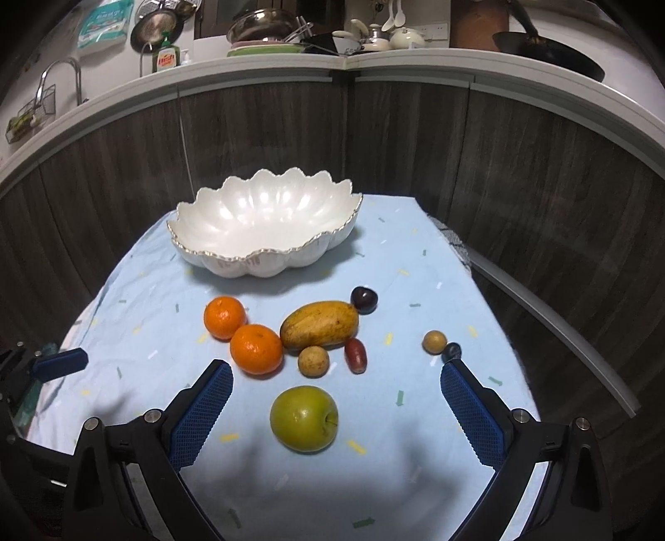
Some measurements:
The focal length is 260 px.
- How much distance lies between pixel (160,274) and the white bowl at (200,254), point to point?
- As the crow flies, pixel (160,274) to the white bowl at (200,254) is 14.1 centimetres.
- how far apart pixel (483,90) and the green apple at (304,418)
- The distance of pixel (483,90) from the green apple at (304,418) is about 51.6 centimetres.
- So how far away from us is the white bowl at (200,254) in this picture?
- Along the camera's viewing axis, the white bowl at (200,254) is 23.8 centimetres out.
- Guess how far pixel (487,261) is from the lens.
- Along the camera's viewing axis, pixel (487,261) is 43.6 centimetres out.
